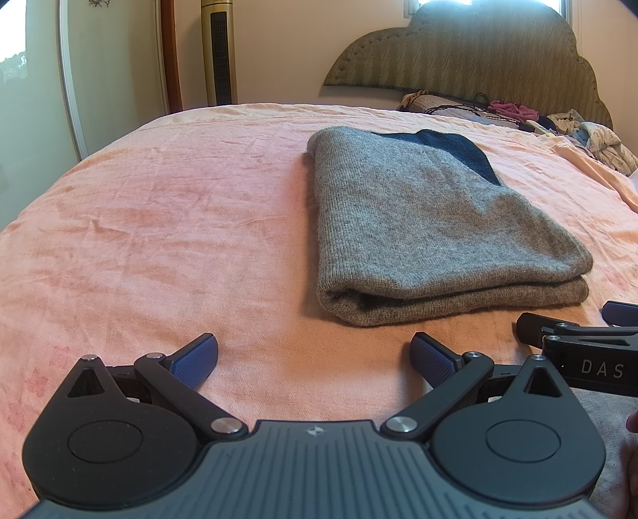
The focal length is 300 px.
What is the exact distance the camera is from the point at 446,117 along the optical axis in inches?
23.34

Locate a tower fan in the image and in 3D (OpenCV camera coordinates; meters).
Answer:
[217, 52], at (-0.384, -0.847, 0.920)

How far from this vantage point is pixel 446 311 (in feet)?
0.505

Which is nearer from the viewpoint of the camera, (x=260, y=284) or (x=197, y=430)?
(x=197, y=430)

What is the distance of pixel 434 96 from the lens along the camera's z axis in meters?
1.090

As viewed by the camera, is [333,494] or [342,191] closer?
[333,494]

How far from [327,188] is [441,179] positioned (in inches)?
3.93

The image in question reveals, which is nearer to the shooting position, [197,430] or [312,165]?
[197,430]

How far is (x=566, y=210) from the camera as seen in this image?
26.7 cm

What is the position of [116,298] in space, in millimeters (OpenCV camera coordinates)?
(-127, 21, 160)

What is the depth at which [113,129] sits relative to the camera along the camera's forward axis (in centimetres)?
79.4

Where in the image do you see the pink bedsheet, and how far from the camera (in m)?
[160, 224], 0.227 m

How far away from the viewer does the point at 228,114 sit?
0.555 metres

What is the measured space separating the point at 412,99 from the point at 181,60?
3.650 ft

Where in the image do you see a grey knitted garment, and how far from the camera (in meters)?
[431, 228], 0.193 meters

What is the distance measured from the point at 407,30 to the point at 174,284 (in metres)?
1.462

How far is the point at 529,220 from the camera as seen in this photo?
18.7cm

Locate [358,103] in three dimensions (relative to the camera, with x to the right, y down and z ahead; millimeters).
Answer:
(209, -772, 1266)

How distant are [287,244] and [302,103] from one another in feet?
4.266

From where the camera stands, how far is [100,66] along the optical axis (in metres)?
0.627
